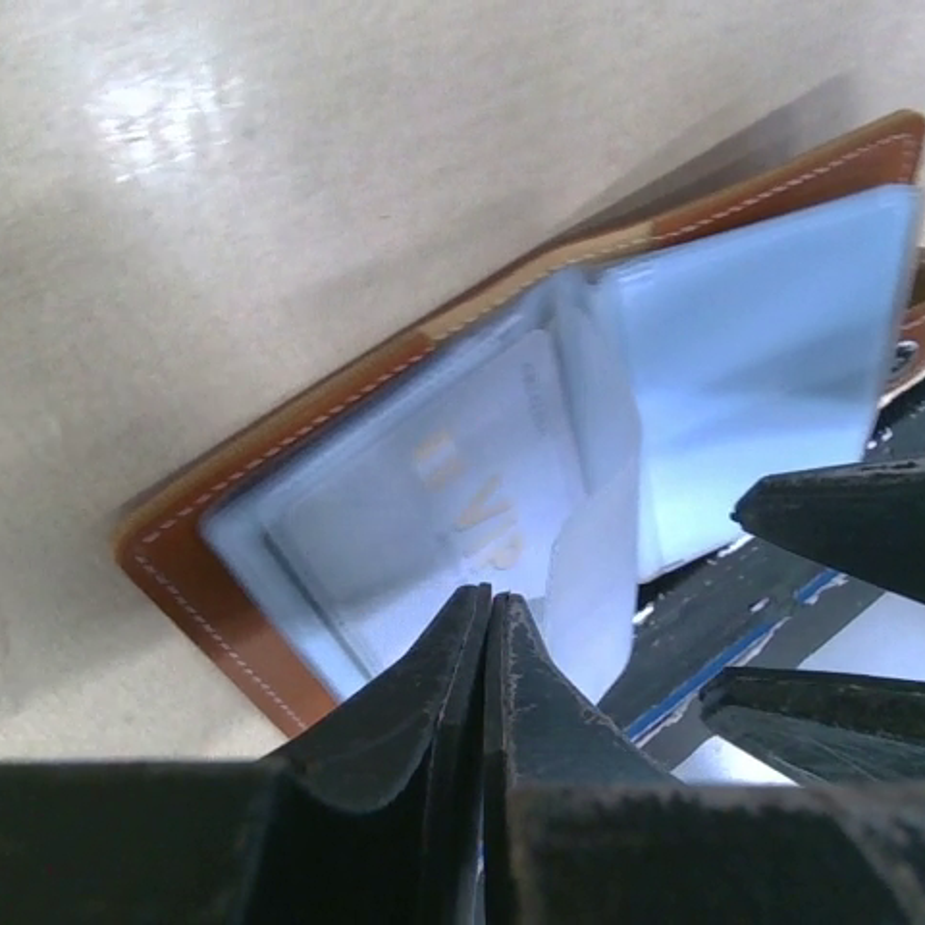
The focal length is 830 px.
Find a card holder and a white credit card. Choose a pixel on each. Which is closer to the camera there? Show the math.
Card holder: pixel (172, 567), depth ≈ 12.3 cm
White credit card: pixel (428, 515), depth ≈ 14.6 cm
Compare the depths: 12.3 < 14.6
Answer: card holder
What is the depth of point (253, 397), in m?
0.123
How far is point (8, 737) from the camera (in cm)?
12.9
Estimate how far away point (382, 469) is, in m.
0.134
